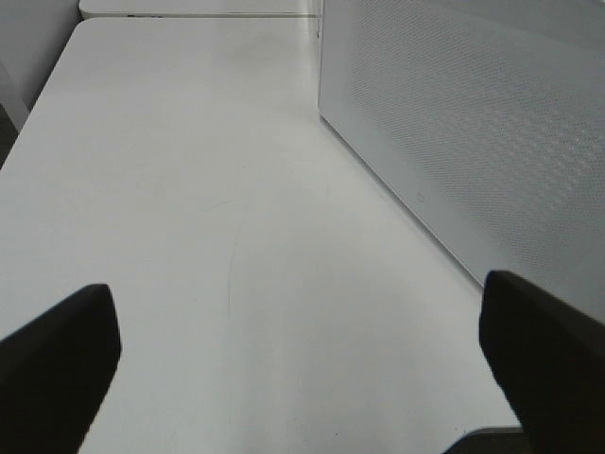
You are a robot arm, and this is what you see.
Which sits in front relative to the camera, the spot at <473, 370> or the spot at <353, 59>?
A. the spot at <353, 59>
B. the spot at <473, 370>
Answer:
B.
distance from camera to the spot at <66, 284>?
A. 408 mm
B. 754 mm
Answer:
A.
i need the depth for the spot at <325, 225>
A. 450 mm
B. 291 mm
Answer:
A.
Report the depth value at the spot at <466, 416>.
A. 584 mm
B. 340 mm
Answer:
B.
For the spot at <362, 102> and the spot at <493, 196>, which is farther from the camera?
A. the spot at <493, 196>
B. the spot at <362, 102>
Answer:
B.
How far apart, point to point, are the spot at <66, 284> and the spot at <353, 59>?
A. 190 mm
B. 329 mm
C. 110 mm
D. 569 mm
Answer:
B.
